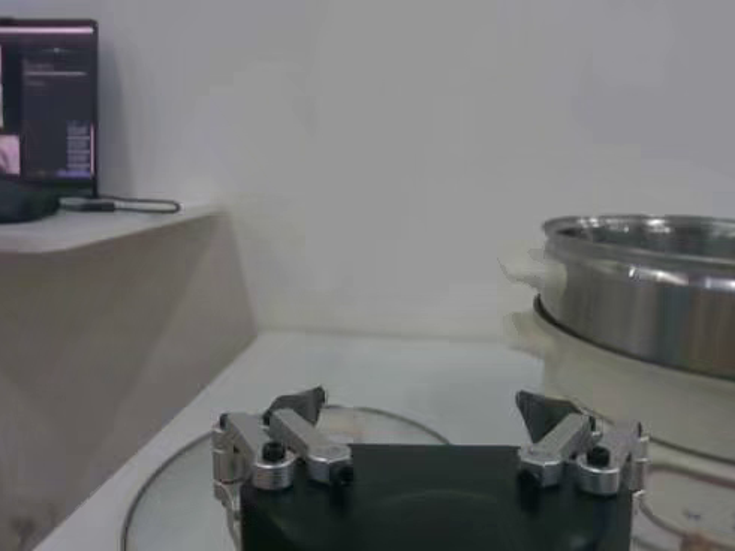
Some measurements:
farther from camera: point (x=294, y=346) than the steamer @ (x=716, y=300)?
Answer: yes
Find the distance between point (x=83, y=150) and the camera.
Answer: Approximately 79.0 cm.
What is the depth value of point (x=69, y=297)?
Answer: Somewhere near 87.9 cm.
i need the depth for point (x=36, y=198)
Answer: 57.6 cm.
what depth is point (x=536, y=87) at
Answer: 68.6 cm from the camera.
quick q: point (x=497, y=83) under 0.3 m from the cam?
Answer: no
